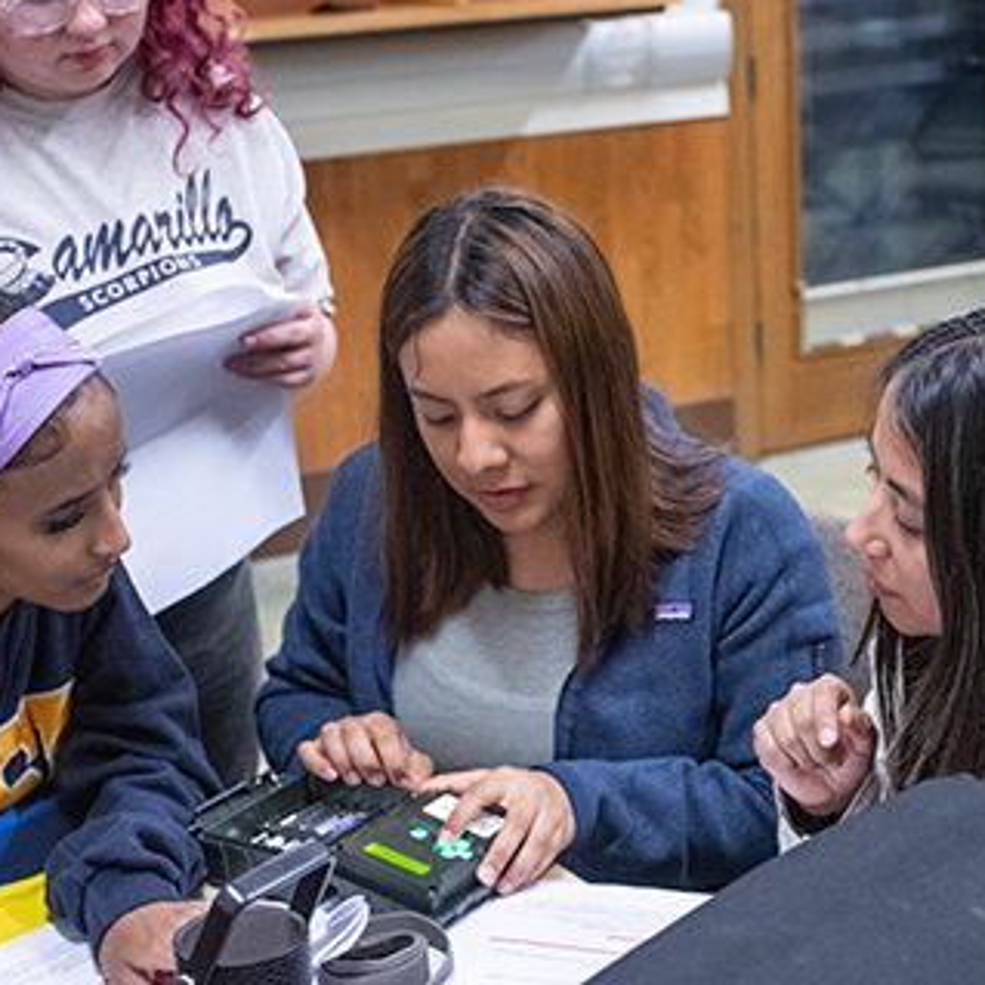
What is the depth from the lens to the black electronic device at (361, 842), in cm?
130.5
